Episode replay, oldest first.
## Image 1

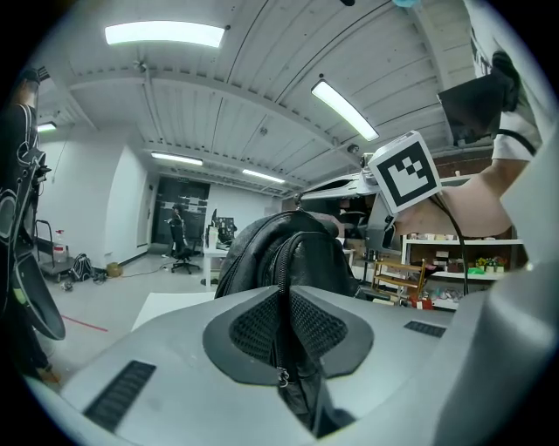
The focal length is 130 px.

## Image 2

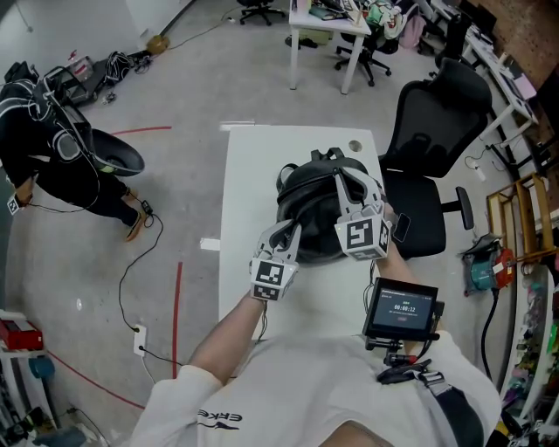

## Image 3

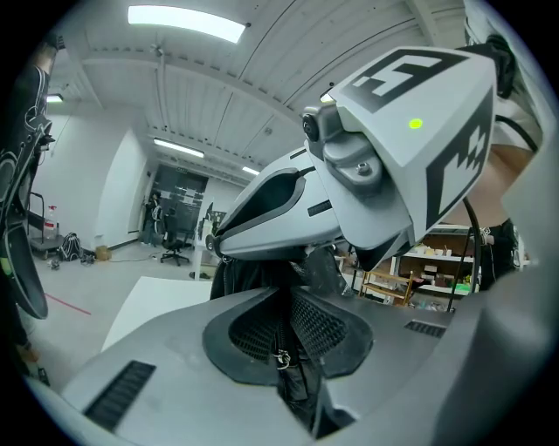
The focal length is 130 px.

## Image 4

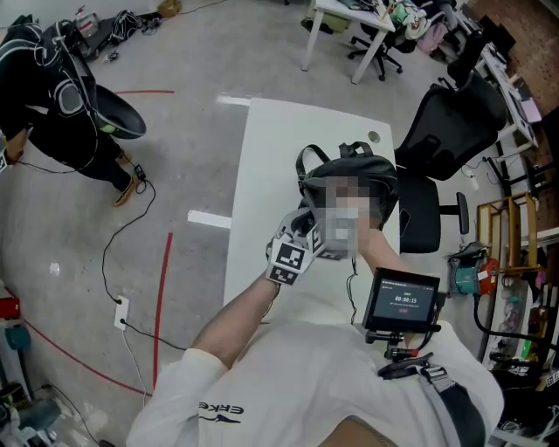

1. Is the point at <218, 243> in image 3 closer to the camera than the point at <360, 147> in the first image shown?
yep
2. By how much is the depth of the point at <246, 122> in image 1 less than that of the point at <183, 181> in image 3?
5.1 ft
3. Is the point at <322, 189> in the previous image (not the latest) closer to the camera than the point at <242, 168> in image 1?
yep
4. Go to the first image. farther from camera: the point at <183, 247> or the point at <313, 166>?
the point at <313, 166>
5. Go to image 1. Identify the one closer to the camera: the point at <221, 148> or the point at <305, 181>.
the point at <221, 148>
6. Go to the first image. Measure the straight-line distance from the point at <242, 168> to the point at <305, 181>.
about 7.0 ft
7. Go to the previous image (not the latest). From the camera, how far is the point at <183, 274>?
about 6.5 ft
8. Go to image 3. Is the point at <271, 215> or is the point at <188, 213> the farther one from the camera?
the point at <188, 213>
